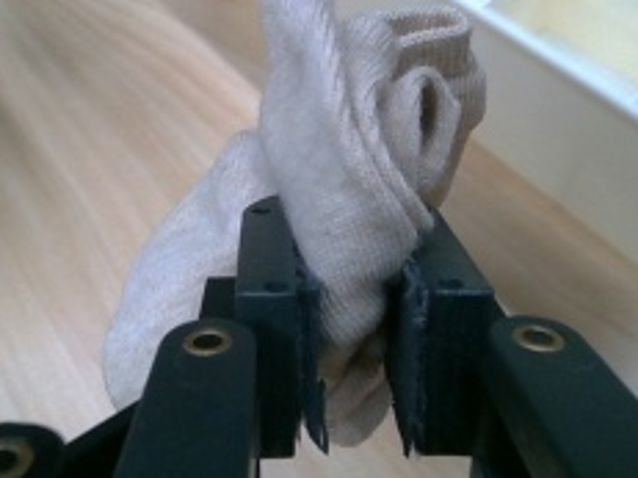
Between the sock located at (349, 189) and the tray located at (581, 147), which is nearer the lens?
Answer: That would be the sock.
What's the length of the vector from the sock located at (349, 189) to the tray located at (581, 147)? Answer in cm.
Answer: Roughly 11.9cm.
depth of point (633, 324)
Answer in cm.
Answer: 20.1cm from the camera.
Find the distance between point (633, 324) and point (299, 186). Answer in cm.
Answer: About 15.9cm, straight-line.
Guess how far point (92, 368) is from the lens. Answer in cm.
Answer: 22.0cm from the camera.
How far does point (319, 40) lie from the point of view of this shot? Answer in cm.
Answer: I'd estimate 8.0cm.
